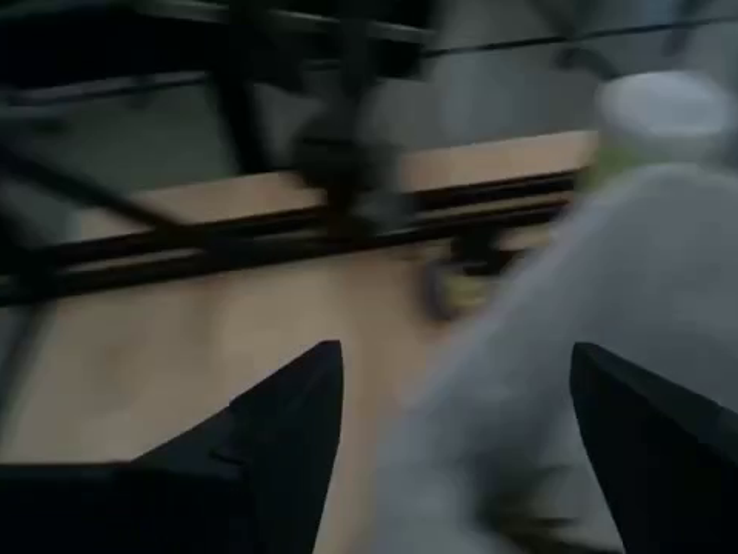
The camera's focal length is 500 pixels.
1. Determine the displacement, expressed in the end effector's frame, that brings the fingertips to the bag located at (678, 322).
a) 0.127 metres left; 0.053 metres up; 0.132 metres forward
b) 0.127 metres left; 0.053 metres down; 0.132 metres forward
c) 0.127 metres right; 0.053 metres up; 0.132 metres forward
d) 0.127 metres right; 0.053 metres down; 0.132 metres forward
d)
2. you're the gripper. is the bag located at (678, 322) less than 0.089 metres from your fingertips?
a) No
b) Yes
a)
